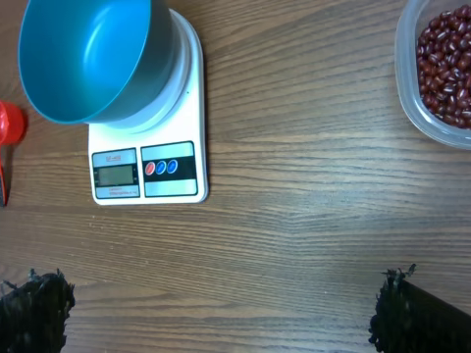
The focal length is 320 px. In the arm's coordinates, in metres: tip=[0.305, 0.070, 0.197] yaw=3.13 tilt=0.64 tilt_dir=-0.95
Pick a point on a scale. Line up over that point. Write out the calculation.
Scale: at (146, 147)
Spot straight below the gripper: (321, 230)
Error right in the picture ≈ -0.178 m
Error up in the picture ≈ 0.081 m
Picture right, in the arm's axes = (cos(yaw), sin(yaw)) = (cos(3.13), sin(3.13)) = (-1.000, 0.012)
Picture up, in the arm's axes = (-sin(yaw), cos(yaw)) = (-0.012, -1.000)
Move = error right × picture right + error up × picture up = -0.178 × (-1.000, 0.012) + 0.081 × (-0.012, -1.000) = (0.177, -0.083) m
Goal = tip + move = (0.305, 0.070) + (0.177, -0.083) = (0.482, -0.013) m
Length of the move = √(0.177² + (-0.083)²) = 0.195 m
Lined up already (within 0.02 m)? 0.195 ≥ 0.02, so no
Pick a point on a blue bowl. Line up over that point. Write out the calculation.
Blue bowl: at (96, 43)
Spot straight below the gripper: (321, 230)
Error right in the picture ≈ -0.232 m
Error up in the picture ≈ 0.197 m
Picture right, in the arm's axes = (cos(yaw), sin(yaw)) = (cos(3.13), sin(3.13)) = (-1.000, 0.012)
Picture up, in the arm's axes = (-sin(yaw), cos(yaw)) = (-0.012, -1.000)
Move = error right × picture right + error up × picture up = -0.232 × (-1.000, 0.012) + 0.197 × (-0.012, -1.000) = (0.230, -0.200) m
Goal = tip + move = (0.305, 0.070) + (0.230, -0.200) = (0.535, -0.130) m
Length of the move = √(0.230² + (-0.200)²) = 0.305 m
Lined up already (within 0.02 m)? 0.305 ≥ 0.02, so no
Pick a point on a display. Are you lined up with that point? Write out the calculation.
Display: at (116, 176)
Spot straight below the gripper: (321, 230)
Error right in the picture ≈ -0.224 m
Error up in the picture ≈ 0.051 m
Picture right, in the arm's axes = (cos(yaw), sin(yaw)) = (cos(3.13), sin(3.13)) = (-1.000, 0.012)
Picture up, in the arm's axes = (-sin(yaw), cos(yaw)) = (-0.012, -1.000)
Move = error right × picture right + error up × picture up = -0.224 × (-1.000, 0.012) + 0.051 × (-0.012, -1.000) = (0.223, -0.054) m
Goal = tip + move = (0.305, 0.070) + (0.223, -0.054) = (0.528, 0.016) m
Length of the move = √(0.223² + (-0.054)²) = 0.229 m
Lined up (within 0.02 m)? 0.229 ≥ 0.02, so no
